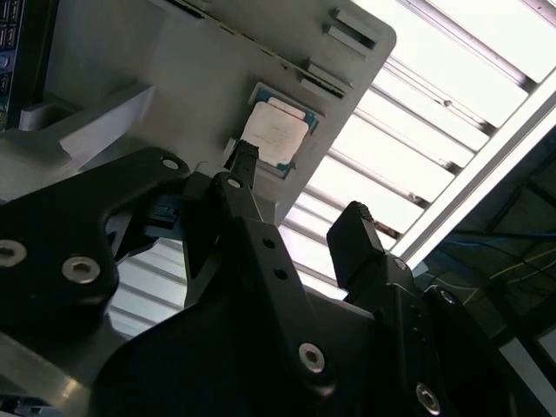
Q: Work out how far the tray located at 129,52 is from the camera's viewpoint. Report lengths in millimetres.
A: 246 millimetres
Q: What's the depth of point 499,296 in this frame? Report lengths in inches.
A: 52.2 inches
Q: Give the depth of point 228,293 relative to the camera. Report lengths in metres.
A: 0.081 metres
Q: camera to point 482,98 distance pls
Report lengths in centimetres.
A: 26.4 centimetres
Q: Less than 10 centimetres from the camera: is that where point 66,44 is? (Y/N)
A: N
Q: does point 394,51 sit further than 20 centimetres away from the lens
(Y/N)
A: Y
